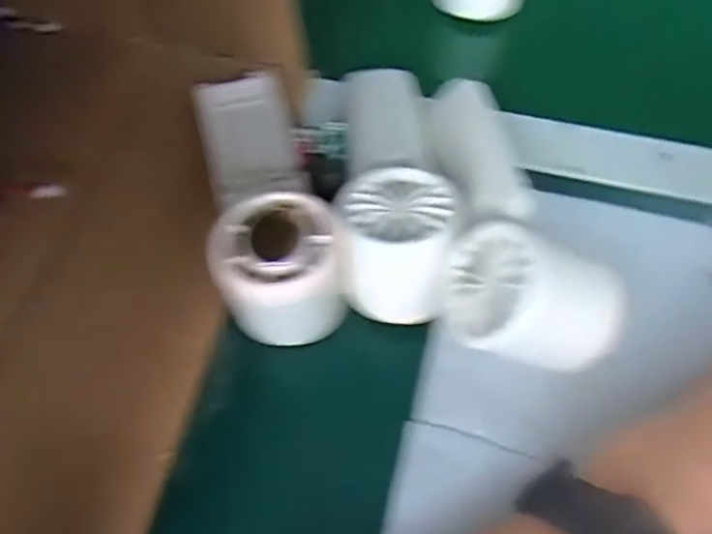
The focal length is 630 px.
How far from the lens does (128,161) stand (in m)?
0.362

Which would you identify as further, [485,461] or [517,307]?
[485,461]

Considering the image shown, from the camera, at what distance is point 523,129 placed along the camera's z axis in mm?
366

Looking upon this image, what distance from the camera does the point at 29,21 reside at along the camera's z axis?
0.412 m

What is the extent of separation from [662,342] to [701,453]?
0.257ft

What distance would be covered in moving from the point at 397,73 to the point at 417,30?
71 millimetres

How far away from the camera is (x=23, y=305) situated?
31.7 cm

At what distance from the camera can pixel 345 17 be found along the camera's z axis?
1.436 feet

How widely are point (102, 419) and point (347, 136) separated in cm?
19.0

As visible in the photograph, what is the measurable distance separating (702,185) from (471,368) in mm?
188

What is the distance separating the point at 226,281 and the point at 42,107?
0.194 meters

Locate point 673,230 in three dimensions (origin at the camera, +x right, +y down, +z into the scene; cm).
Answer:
(16.7, -1.9, 33.3)

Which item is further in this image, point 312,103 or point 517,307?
point 312,103

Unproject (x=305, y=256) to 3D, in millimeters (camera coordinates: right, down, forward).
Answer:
(-22, -4, 276)

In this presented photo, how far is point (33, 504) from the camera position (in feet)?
0.873

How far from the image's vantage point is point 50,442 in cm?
28.4

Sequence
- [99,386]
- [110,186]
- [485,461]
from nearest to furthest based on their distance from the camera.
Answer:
1. [485,461]
2. [99,386]
3. [110,186]

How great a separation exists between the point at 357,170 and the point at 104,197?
14.1 centimetres

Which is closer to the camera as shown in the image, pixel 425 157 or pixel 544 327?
pixel 544 327

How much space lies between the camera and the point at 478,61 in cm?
44.7

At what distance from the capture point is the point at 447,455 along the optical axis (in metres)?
0.273

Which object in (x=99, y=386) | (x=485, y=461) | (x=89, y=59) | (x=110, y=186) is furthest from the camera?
(x=89, y=59)

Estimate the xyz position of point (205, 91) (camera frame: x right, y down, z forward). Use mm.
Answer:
(-85, -99, 357)
